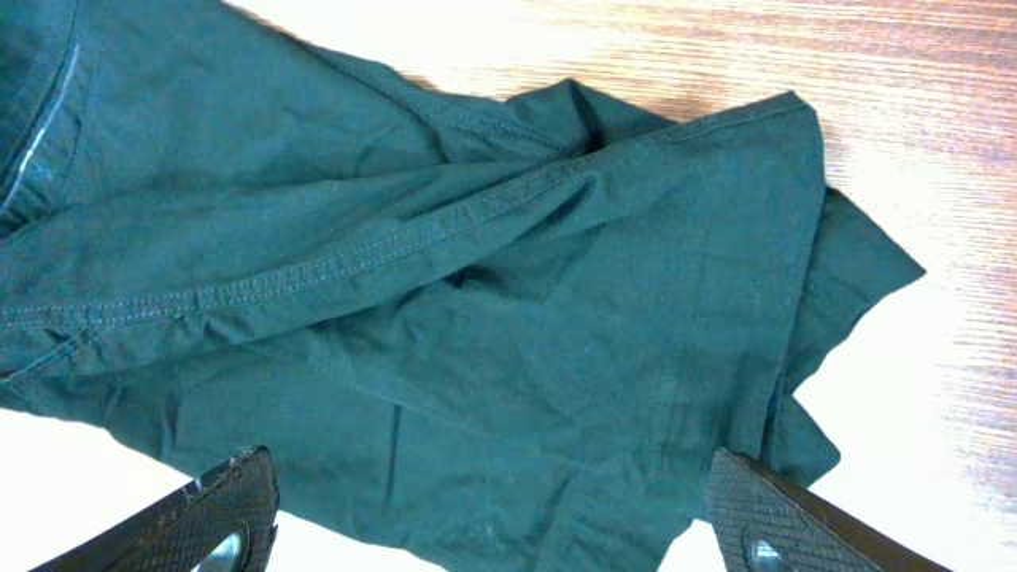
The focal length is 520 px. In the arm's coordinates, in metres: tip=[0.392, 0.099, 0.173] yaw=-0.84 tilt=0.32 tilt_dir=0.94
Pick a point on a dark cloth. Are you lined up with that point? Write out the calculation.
Dark cloth: at (493, 301)
Spot straight below the gripper: (527, 320)
Error right in the image ≈ -0.016 m
Error up in the image ≈ 0.009 m
Image right, in the arm's axes = (cos(yaw), sin(yaw)) = (cos(-0.84), sin(-0.84)) = (0.667, -0.745)
Image up, in the arm's axes = (-sin(yaw), cos(yaw)) = (0.745, 0.667)
Move = error right × image right + error up × image up = -0.016 × (0.667, -0.745) + 0.009 × (0.745, 0.667) = (-0.004, 0.018) m
Goal = tip + move = (0.392, 0.099) + (-0.004, 0.018) = (0.388, 0.117) m
Length of the move = √((-0.004)² + 0.018²) = 0.018 m
Lined up (within 0.02 m)? 0.018 < 0.02, so yes
